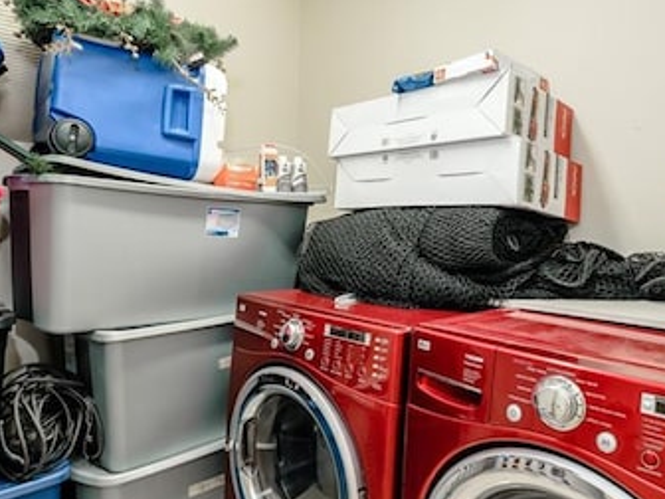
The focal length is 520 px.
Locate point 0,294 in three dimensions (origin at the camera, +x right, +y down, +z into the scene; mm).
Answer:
(-1152, 150, 1843)

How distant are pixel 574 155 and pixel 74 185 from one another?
4.96 ft

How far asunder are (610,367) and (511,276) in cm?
66

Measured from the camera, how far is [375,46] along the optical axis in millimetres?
2283

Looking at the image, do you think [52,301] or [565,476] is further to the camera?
[52,301]

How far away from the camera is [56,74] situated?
1.45 m

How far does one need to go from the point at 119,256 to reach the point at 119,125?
392 mm

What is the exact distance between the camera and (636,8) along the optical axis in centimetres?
152

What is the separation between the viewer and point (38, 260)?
144 centimetres

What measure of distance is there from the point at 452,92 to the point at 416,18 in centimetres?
81

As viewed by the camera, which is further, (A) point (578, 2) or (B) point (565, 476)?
(A) point (578, 2)

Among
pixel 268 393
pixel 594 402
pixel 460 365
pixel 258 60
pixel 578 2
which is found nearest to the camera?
pixel 594 402

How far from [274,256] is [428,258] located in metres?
0.64

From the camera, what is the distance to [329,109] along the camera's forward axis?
2.49 m

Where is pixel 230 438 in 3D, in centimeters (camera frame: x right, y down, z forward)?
(-28, 52, 147)

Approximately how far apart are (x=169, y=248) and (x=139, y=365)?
34 cm

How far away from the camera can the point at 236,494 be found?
4.72 feet

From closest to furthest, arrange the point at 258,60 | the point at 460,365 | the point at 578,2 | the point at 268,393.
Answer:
the point at 460,365 < the point at 268,393 < the point at 578,2 < the point at 258,60

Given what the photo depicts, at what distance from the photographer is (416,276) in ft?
4.55

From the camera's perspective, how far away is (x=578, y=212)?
1.68 metres

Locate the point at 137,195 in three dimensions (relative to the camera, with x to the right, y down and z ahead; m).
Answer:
(-0.55, -0.16, 1.49)

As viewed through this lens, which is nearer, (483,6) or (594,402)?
(594,402)

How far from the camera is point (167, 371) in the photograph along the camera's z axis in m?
1.57
